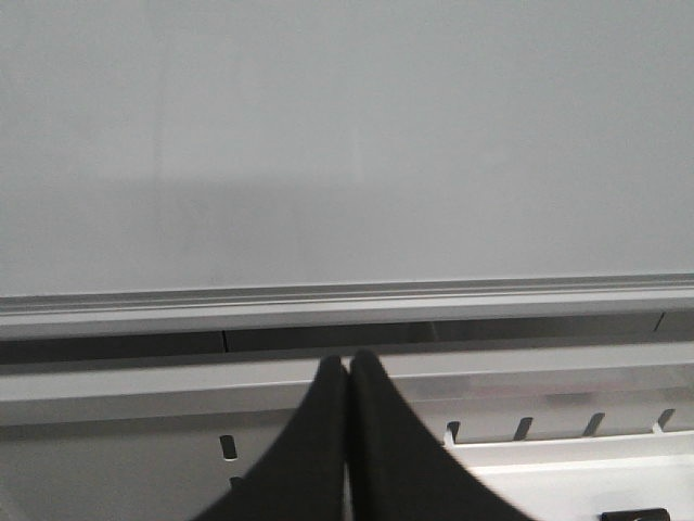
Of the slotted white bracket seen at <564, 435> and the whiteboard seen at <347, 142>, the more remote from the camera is the slotted white bracket.
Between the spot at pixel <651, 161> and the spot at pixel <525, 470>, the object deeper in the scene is the spot at pixel <525, 470>.
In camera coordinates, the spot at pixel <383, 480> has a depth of 69 mm.
